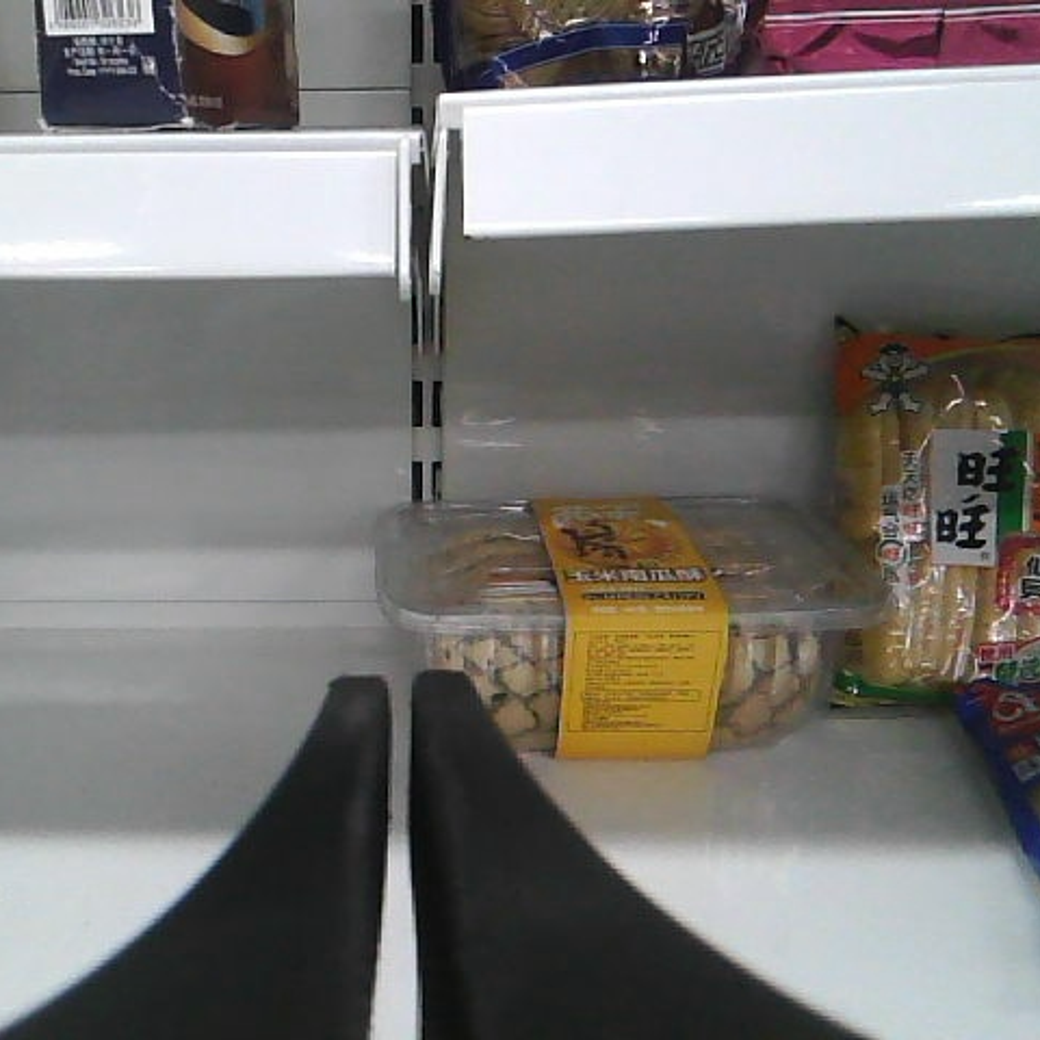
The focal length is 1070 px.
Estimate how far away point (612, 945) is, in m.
0.07
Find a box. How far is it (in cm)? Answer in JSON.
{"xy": [464, 573], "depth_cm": 51.9}
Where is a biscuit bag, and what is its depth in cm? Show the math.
Position in the image: (960, 427)
Edges: (962, 336), (962, 681)
Apparent span = 681 - 336 = 345 px
True span ≈ 17.5 cm
Depth = focal length * true span / apparent span = 1070 * 17.5 / 345 = 54.3 cm
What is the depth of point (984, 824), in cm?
45.9
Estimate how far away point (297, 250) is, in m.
0.24
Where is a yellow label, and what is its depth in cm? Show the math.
Position in the image: (642, 594)
Edges: (565, 633), (727, 617)
Apparent span = sqrt((727 - 565)^2 + (633 - 617)^2) = 163 px
True span ≈ 6.9 cm
Depth = focal length * true span / apparent span = 1070 * 6.9 / 163 = 45.3 cm
